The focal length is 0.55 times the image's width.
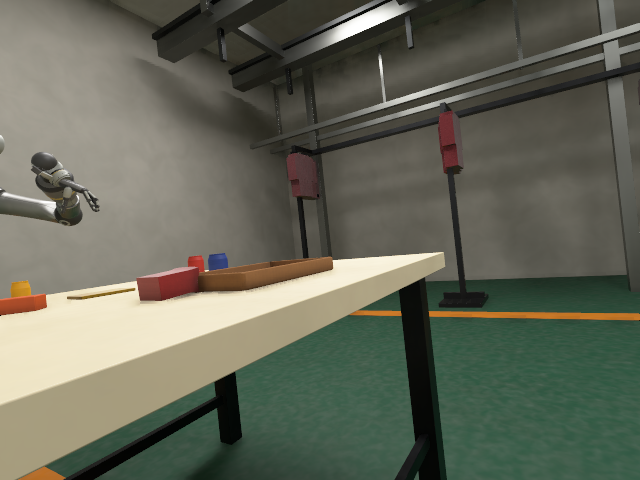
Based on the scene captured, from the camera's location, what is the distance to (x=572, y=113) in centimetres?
496.7

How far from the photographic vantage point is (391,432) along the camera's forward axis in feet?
5.155

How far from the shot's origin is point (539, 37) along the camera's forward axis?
201.64 inches

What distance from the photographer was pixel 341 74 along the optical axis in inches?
266.84

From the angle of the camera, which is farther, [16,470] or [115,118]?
[115,118]

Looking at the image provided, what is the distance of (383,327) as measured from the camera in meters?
3.376

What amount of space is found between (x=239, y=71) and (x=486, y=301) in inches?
188.83

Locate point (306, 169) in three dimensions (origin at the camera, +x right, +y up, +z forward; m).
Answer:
(-0.195, 1.019, 5.220)

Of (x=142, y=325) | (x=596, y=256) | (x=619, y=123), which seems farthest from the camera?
(x=596, y=256)

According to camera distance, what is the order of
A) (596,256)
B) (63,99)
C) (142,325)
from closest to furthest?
(142,325)
(63,99)
(596,256)

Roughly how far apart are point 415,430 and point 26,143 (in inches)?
177.81

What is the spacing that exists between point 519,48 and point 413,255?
4012 mm

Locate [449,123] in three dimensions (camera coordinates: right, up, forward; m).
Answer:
(1.400, 1.259, 3.904)

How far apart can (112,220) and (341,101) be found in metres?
4.474

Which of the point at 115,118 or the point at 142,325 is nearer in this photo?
the point at 142,325

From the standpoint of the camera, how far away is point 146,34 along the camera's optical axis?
504.7cm

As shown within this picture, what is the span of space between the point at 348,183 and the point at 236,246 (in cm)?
238.3

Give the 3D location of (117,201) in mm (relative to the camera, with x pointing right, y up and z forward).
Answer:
(-2513, 478, 4481)

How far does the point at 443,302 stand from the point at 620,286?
2034 mm

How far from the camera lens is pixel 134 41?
16.013ft

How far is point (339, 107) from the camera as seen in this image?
22.424 feet

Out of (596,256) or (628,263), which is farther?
(596,256)

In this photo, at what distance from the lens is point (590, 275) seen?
495.4cm
